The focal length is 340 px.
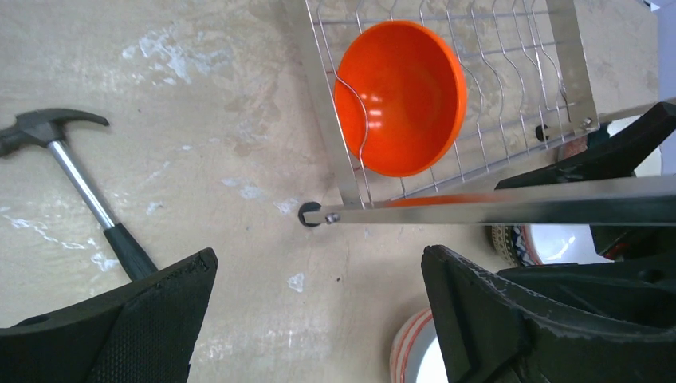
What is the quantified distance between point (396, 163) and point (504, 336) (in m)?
0.190

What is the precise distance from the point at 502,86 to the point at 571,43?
90mm

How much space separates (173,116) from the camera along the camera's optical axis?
0.872 feet

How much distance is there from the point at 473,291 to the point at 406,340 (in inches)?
8.76

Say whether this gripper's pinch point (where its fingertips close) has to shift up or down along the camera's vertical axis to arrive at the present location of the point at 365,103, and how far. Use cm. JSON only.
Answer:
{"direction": "up", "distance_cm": 10.0}

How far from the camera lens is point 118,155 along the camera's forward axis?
0.811 feet

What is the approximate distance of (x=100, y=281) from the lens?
0.239 meters

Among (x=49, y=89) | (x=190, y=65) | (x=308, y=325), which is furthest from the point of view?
(x=308, y=325)

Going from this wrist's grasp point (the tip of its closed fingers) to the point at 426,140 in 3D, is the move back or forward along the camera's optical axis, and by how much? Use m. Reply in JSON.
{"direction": "forward", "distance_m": 0.106}

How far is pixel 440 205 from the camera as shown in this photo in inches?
6.52

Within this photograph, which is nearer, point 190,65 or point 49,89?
point 49,89

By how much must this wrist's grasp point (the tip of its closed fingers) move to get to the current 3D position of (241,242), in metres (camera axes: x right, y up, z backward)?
(-0.078, -0.015, -0.139)

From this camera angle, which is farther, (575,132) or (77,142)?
(575,132)

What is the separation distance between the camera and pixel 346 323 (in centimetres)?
33.1

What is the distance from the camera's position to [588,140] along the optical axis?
44.8 centimetres

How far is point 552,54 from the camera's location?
1.702 ft

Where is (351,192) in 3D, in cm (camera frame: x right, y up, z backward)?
(0.7, 0.2, -26.2)

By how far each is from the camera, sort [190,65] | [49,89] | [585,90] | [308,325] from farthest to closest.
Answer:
[585,90] → [308,325] → [190,65] → [49,89]

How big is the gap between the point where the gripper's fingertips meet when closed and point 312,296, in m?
0.182

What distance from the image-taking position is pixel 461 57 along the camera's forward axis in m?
0.424

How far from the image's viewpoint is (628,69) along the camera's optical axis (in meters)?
0.641

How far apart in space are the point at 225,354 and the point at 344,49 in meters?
0.299

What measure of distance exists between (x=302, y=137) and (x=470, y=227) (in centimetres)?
23.7

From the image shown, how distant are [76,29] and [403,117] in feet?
0.799

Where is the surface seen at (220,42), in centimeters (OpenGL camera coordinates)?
(-10.3, 12.7, -28.5)

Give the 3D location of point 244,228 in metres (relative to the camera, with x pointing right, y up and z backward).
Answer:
(-0.083, -0.028, -0.289)

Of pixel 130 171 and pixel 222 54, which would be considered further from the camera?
pixel 222 54
